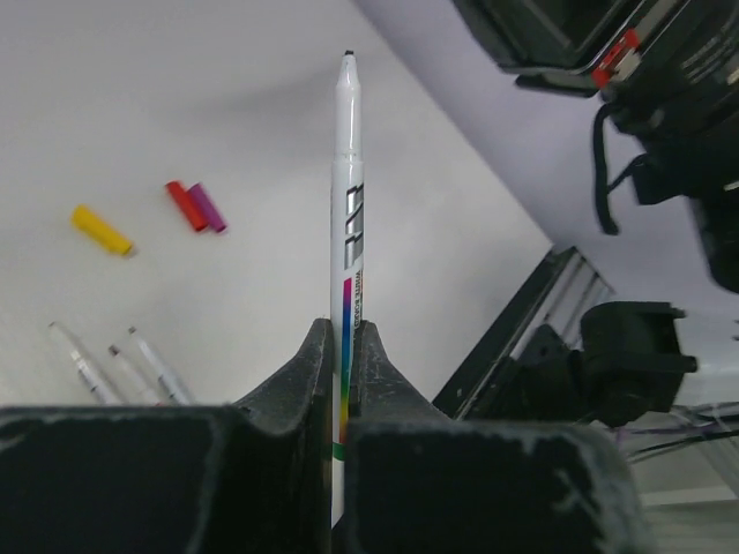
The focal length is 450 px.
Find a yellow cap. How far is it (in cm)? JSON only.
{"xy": [102, 230], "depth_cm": 29.6}
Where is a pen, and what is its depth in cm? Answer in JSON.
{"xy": [344, 208], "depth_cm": 13.3}
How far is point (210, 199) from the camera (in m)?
0.362
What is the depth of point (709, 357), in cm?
32.3
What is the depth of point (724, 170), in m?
0.213
